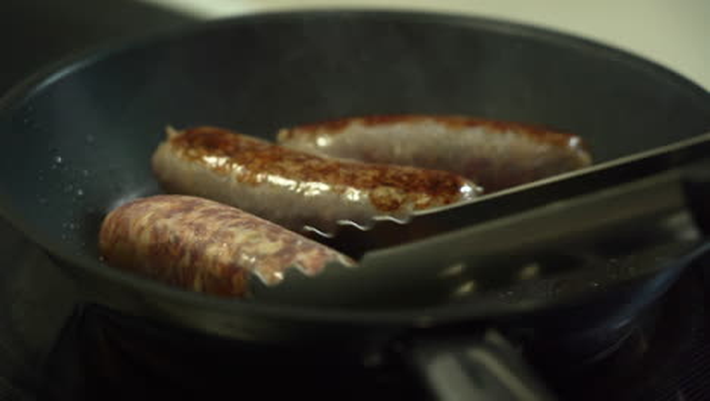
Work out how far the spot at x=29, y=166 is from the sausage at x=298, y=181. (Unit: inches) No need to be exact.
about 4 inches
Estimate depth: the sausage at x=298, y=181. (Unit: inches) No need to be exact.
about 16 inches
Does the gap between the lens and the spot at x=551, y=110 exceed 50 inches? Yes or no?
no
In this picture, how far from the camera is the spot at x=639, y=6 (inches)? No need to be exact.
about 21 inches
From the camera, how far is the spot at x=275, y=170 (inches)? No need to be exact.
about 16 inches
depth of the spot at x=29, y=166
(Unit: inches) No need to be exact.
about 17 inches
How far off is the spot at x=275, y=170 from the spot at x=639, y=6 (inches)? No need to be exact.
about 9 inches
